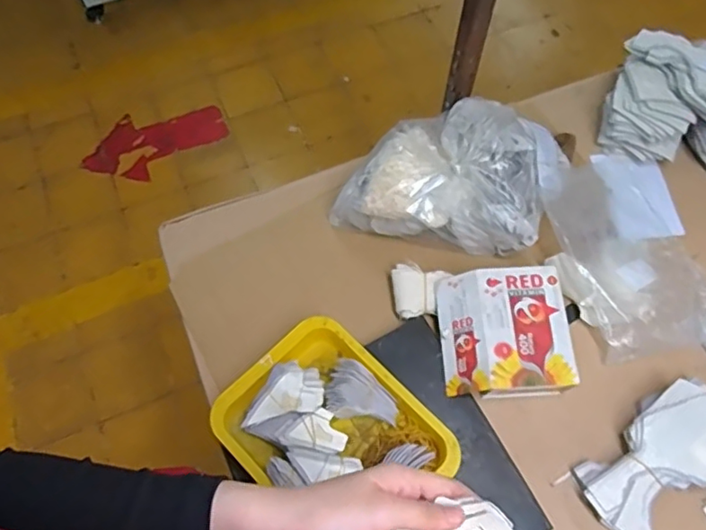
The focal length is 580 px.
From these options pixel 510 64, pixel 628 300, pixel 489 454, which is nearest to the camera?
pixel 489 454

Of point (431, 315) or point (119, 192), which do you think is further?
point (119, 192)

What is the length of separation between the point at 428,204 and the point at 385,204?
57mm

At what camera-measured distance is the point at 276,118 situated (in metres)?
1.702

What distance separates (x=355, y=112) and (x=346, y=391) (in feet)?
4.071

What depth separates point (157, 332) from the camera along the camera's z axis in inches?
58.36

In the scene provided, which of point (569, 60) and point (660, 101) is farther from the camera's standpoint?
point (569, 60)

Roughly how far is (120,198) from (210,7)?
67.0 cm

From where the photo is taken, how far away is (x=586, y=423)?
28.90 inches

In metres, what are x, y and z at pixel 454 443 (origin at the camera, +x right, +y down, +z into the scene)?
(0.117, 0.204, 0.663)

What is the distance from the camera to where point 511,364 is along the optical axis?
69.7cm

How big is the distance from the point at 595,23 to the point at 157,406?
178.2cm

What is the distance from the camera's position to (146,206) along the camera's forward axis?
1.612 metres

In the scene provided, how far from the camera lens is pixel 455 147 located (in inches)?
30.31

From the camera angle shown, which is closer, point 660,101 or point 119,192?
point 660,101

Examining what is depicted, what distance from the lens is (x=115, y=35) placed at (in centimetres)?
173.1

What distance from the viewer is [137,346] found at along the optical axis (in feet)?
4.826

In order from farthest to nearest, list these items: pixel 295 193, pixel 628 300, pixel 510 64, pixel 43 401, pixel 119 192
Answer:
pixel 510 64 → pixel 119 192 → pixel 43 401 → pixel 295 193 → pixel 628 300

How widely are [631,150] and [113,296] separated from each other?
1288 mm

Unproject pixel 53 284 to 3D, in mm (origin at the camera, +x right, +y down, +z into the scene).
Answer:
(-787, 51, 1522)

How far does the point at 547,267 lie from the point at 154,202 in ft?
3.953

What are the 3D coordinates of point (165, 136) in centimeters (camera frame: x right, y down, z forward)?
(-54.3, -37.4, 167.8)

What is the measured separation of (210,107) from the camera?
1.701m
